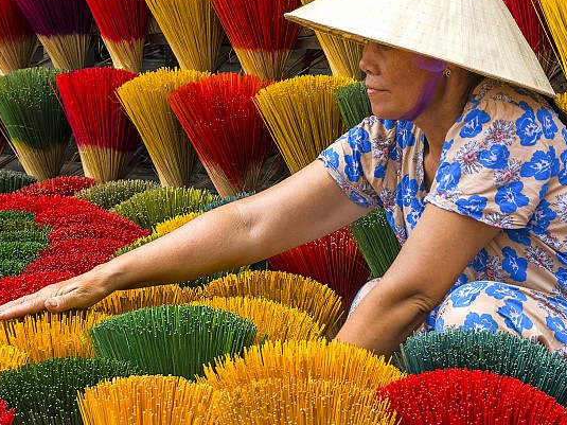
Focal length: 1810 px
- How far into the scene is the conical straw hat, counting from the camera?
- 293 cm.
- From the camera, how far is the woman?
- 283 cm.
